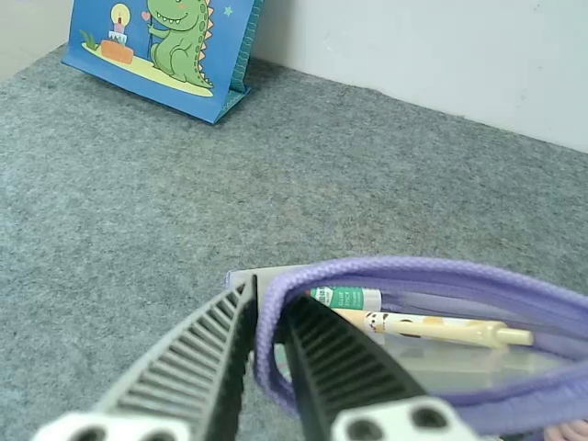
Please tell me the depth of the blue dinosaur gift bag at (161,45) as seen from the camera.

430 millimeters.

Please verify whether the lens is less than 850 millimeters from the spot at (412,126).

Yes.

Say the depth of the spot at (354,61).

491 millimeters.

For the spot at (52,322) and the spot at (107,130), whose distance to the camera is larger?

The spot at (107,130).

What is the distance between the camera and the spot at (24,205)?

354 millimeters.

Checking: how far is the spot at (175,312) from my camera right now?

303 millimeters.

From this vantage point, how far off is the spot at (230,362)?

98 millimeters.

